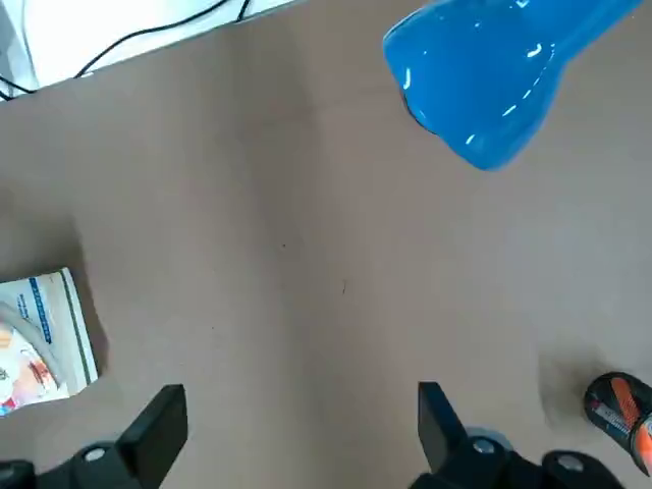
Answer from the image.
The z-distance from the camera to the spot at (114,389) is 57.5 centimetres.
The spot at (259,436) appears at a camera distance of 56.2 centimetres.
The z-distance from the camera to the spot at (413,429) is 54.2 centimetres.
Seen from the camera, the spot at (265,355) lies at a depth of 55.2 centimetres.
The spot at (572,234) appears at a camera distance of 50.8 centimetres.
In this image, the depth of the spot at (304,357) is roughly 54.8 centimetres.
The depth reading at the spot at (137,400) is 57.4 centimetres.
